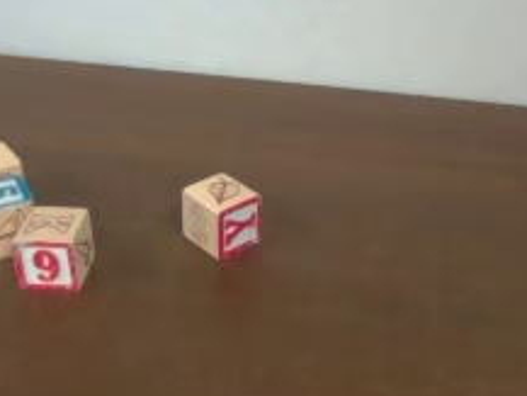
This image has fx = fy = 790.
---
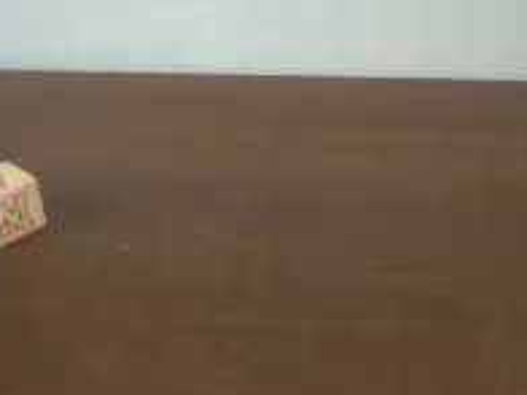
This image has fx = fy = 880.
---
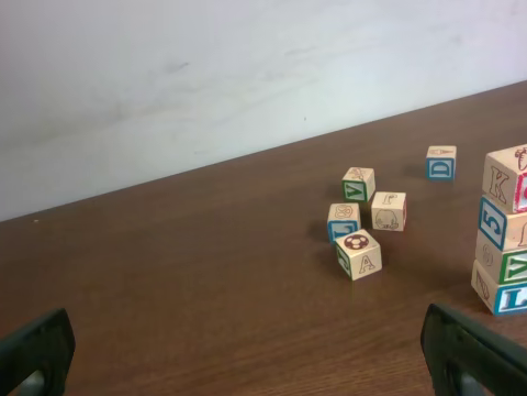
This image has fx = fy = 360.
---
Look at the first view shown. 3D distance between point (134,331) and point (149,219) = 9.6 centimetres
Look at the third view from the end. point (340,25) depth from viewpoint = 61.0 centimetres
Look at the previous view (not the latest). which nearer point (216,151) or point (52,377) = point (52,377)
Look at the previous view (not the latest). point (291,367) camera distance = 37.1 centimetres
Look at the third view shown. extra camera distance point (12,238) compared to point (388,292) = 25.1 centimetres
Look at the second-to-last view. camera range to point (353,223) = 46.3 centimetres
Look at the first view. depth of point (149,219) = 46.0 centimetres
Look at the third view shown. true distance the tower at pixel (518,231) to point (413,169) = 24.9 centimetres
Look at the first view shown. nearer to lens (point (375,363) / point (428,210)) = point (375,363)
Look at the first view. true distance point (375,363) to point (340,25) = 32.8 centimetres
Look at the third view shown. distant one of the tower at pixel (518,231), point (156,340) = point (156,340)
